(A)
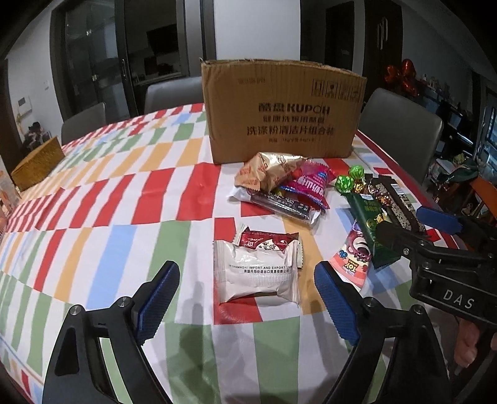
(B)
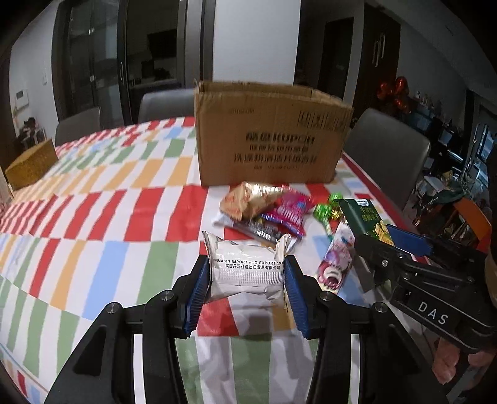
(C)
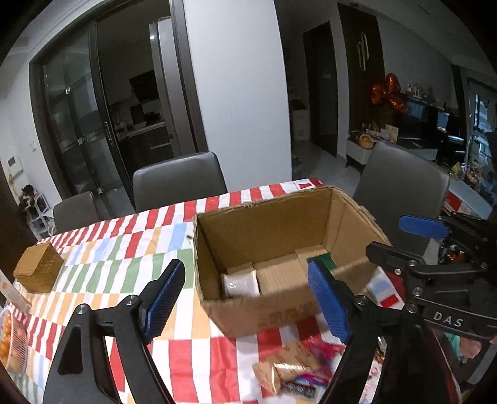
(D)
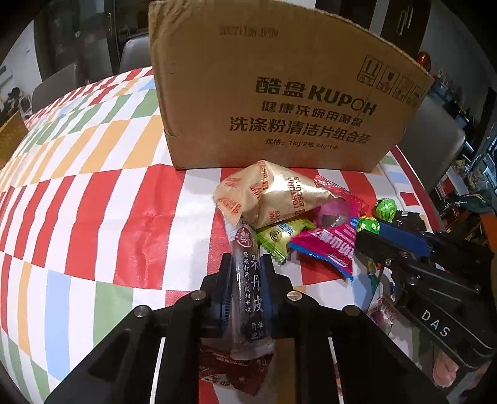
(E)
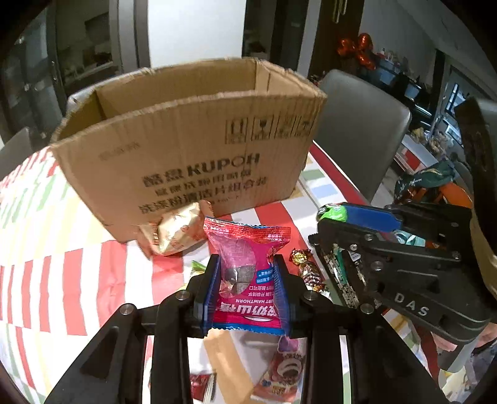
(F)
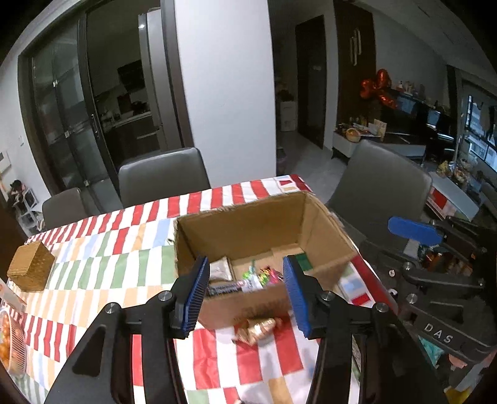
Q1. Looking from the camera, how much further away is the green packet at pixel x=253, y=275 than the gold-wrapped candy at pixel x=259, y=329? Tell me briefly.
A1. Just about 10.5 centimetres.

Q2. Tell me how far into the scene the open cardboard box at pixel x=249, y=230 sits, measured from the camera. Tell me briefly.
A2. Roughly 34.5 centimetres.

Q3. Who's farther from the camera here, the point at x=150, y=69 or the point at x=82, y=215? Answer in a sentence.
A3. It's the point at x=150, y=69.

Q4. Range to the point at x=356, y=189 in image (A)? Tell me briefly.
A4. Depth: 22.8 centimetres.

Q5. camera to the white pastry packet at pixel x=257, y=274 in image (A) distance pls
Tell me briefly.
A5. About 12.7 centimetres from the camera.

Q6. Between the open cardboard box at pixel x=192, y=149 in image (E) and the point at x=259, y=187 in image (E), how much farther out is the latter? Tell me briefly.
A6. by 7.4 centimetres

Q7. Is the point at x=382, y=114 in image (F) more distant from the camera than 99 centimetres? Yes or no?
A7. yes

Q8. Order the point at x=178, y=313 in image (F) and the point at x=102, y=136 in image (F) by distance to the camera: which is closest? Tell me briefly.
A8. The point at x=178, y=313 in image (F), it seems.

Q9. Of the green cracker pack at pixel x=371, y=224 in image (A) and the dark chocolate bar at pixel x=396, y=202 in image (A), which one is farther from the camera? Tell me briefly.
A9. The dark chocolate bar, by depth.

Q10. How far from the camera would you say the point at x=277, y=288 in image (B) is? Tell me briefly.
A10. Maybe 10.6 centimetres.

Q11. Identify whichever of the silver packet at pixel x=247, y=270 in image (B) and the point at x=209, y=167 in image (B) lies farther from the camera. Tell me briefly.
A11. Probably the point at x=209, y=167 in image (B).

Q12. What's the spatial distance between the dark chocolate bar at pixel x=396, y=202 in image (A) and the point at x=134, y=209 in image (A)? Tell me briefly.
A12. About 34.2 centimetres apart.

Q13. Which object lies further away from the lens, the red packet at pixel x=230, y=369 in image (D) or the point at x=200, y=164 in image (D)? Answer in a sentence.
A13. I think the point at x=200, y=164 in image (D).

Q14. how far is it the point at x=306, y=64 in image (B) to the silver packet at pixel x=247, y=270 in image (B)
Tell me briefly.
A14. 405.5 centimetres or so.

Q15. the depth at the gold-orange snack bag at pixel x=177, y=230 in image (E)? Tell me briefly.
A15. Approximately 15.7 centimetres.

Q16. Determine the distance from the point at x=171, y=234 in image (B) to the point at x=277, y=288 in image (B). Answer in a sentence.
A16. I'd say 16.4 centimetres.

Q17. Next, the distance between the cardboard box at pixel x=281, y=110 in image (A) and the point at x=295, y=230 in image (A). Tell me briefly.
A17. Roughly 15.6 centimetres.

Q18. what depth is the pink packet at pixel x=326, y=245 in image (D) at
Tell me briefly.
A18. 11.8 centimetres.

